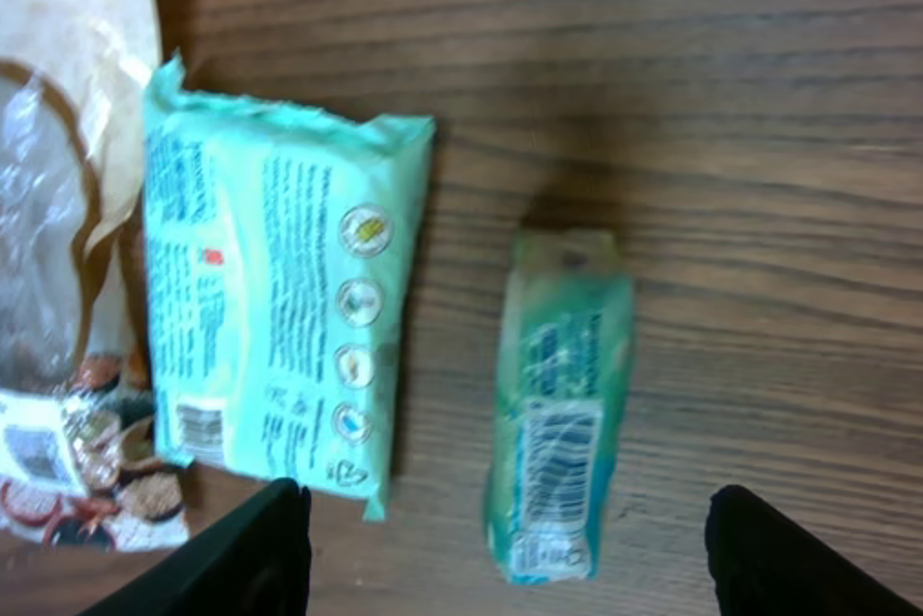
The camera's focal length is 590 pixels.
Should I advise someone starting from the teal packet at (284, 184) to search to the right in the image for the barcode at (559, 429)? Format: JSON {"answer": "yes"}
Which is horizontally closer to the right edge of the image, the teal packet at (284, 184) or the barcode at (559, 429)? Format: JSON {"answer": "the barcode"}
